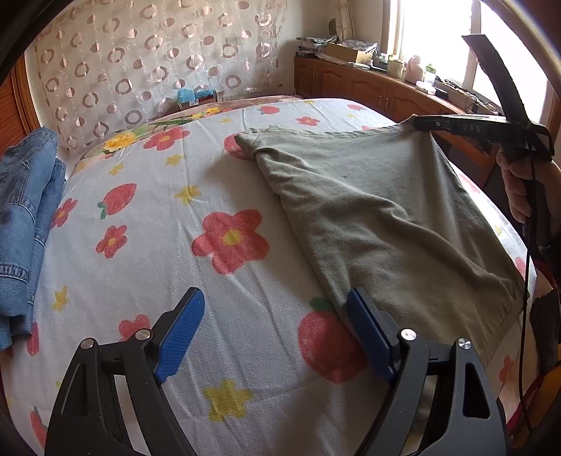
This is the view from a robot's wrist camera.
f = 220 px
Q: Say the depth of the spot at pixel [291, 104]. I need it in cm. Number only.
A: 32.7
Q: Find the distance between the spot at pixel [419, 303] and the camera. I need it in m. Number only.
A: 0.108
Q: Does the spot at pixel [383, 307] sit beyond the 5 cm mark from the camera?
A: yes
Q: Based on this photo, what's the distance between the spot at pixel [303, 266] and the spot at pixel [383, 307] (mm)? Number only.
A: 56
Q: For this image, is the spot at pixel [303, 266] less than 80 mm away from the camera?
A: no
